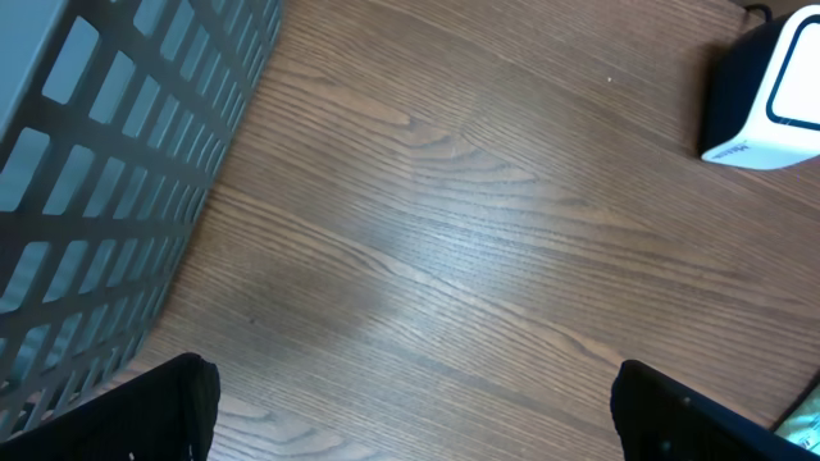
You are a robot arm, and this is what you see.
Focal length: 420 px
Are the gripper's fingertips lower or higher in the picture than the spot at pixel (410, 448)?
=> Higher.
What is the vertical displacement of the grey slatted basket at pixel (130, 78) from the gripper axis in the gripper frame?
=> 0.055 m up.
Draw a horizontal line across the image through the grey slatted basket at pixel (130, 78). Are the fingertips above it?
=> No.
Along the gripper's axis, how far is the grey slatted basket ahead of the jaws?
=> 0.100 m.
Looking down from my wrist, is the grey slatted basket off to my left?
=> Yes.
